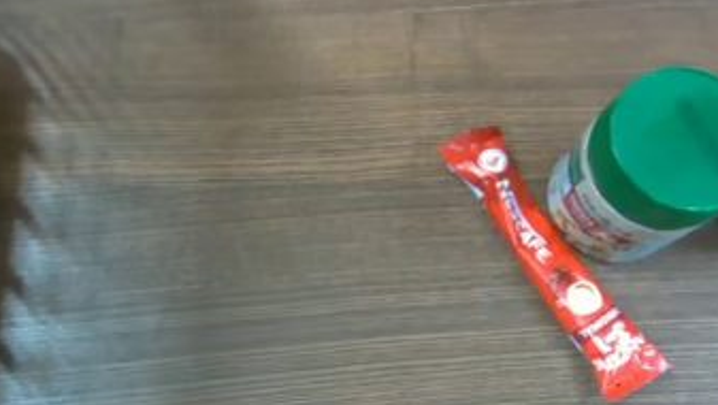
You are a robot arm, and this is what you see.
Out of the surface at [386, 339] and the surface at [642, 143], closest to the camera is the surface at [642, 143].
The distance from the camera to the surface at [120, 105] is 37.9 cm.
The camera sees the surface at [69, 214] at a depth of 35.7 cm.
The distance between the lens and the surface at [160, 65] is 38.8 cm.
